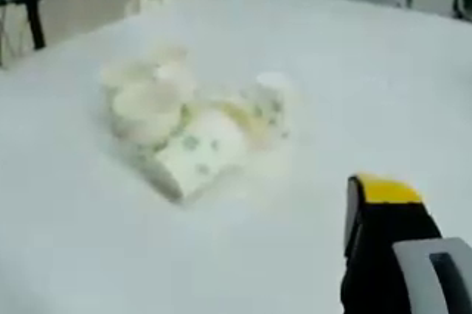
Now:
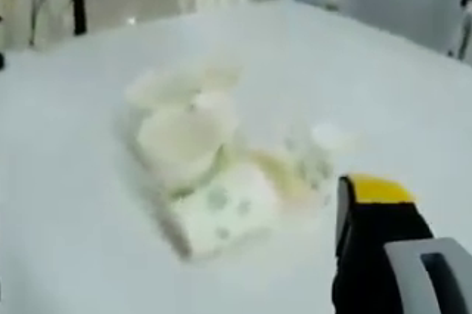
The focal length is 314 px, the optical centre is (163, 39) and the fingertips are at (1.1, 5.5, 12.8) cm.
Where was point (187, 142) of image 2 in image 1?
[155, 104]
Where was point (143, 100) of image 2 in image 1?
[112, 79]
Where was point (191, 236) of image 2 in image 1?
[174, 176]
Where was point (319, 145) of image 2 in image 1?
[267, 87]
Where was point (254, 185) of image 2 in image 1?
[220, 126]
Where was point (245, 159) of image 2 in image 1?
[208, 108]
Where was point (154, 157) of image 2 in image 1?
[128, 120]
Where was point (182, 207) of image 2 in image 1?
[161, 155]
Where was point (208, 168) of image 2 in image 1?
[177, 124]
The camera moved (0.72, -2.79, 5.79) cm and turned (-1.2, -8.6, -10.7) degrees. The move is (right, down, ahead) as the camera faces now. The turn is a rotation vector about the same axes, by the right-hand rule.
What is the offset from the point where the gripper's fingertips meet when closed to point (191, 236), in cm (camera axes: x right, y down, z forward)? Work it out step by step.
Same point in image 1: (174, 176)
Lens distortion: too large to triangulate
Estimated depth ≈ 20.4 cm
Right of the camera ≈ 2.1 cm
Down from the camera ≈ 15.0 cm
From the fingertips = (right, down, depth) − fingertips = (2.1, 15.0, 20.4) − (1.1, 5.5, 12.8) = (1.0, 9.5, 7.6) cm
Would the fingertips close on that exact spot? no
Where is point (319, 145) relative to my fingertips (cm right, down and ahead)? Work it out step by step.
Same point in image 1: (267, 87)
Lens distortion: too large to triangulate
Estimated depth ≈ 24.9 cm
Right of the camera ≈ 14.2 cm
Down from the camera ≈ 9.6 cm
From the fingertips = (right, down, depth) − fingertips = (14.2, 9.6, 24.9) − (1.1, 5.5, 12.8) = (13.1, 4.1, 12.1) cm
Would the fingertips close on that exact spot? no
